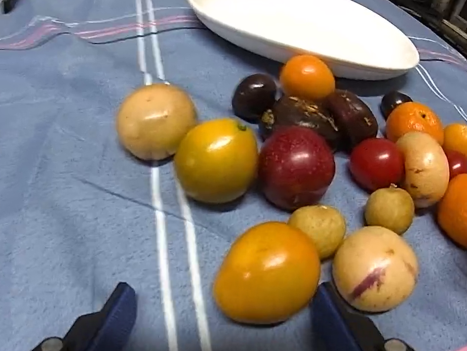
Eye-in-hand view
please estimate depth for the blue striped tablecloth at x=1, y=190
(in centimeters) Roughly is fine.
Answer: 14 cm
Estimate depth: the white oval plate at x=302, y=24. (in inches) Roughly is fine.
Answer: 12 in
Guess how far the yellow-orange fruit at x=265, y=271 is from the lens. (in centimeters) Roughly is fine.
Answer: 10 cm
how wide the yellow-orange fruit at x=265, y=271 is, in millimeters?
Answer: 35 mm
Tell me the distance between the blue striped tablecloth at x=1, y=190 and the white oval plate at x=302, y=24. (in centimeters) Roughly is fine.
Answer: 34 cm
